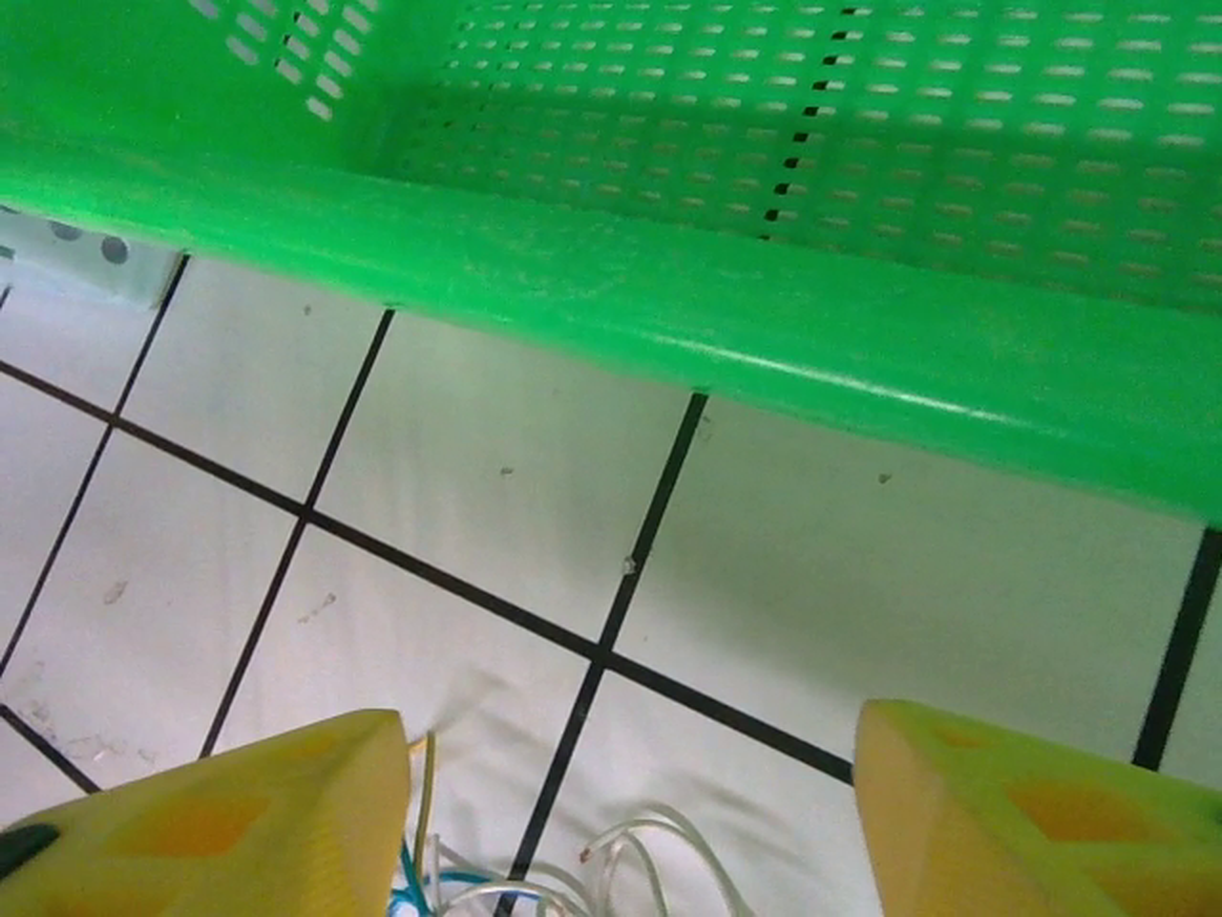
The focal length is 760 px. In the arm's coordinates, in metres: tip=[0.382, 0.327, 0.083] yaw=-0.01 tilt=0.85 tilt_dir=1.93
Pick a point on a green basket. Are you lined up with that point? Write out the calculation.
Green basket: at (927, 224)
Where the gripper would land if lowered straight down: (754, 730)
Offset right in the image ~ 0.047 m
Offset up in the image ~ 0.101 m
Image right, in the arm's axes = (cos(yaw), sin(yaw)) = (cos(-0.01), sin(-0.01)) = (1.000, -0.010)
Image up, in the arm's axes = (-sin(yaw), cos(yaw)) = (0.010, 1.000)
Move = offset right * image right + offset up * image up = 0.047 * (1.000, -0.010) + 0.101 * (0.010, 1.000) = (0.048, 0.101) m
New position = tip + move = (0.382, 0.327) + (0.048, 0.101) = (0.430, 0.428) m
Length of the move = sqrt(0.048**2 + 0.101**2) = 0.112 m
Lined up (within 0.02 m)? 0.112 >= 0.02, so no
